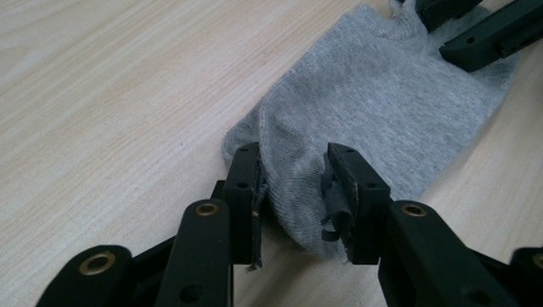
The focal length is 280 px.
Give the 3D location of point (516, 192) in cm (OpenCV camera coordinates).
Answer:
(10.7, 1.7, 11.9)

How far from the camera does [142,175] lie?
4.47 inches

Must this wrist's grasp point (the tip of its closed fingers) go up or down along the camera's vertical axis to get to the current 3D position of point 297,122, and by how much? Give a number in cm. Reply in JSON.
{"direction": "up", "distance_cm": 1.8}

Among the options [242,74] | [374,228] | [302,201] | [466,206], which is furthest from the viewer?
[242,74]

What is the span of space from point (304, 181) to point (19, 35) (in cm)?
16.3

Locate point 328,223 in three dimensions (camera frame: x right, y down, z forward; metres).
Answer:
(0.019, 0.023, 0.091)

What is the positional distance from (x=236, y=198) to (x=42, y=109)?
0.369 ft

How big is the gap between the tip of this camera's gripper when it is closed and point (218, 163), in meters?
0.033

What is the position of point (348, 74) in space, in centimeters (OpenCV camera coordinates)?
(3.3, -3.3, 11.7)

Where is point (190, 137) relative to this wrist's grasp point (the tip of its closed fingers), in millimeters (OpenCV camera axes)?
(-46, -13, 10)

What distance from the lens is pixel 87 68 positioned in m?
0.135

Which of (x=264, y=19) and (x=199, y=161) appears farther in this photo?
(x=264, y=19)

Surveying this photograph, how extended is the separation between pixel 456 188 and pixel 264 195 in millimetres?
86

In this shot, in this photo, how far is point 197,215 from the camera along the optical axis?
0.212 ft

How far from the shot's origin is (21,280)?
3.74 inches

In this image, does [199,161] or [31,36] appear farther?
[31,36]

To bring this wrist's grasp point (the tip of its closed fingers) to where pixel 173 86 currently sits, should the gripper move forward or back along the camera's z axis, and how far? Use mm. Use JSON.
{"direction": "forward", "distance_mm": 21}

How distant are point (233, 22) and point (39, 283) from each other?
14.5cm

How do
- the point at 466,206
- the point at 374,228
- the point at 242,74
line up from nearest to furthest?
the point at 374,228, the point at 466,206, the point at 242,74

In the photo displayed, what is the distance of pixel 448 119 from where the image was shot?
0.368 feet

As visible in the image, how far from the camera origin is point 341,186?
0.277 feet

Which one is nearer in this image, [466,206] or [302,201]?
[302,201]

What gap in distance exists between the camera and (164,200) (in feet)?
0.360

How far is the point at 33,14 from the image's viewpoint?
5.84 inches

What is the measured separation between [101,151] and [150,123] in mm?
23

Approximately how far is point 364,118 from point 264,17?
8.8 centimetres

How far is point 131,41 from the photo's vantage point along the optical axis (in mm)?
144
